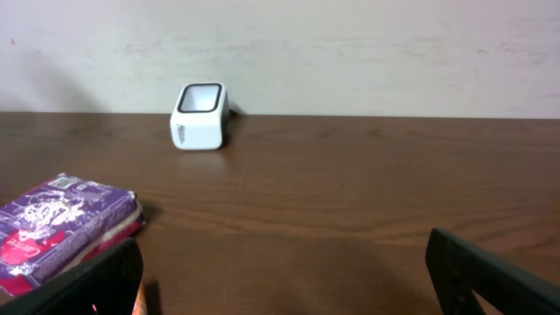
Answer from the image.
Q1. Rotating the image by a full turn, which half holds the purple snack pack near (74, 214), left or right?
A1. left

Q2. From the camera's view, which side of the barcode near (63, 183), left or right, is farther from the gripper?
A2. left

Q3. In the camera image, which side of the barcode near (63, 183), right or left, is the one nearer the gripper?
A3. right

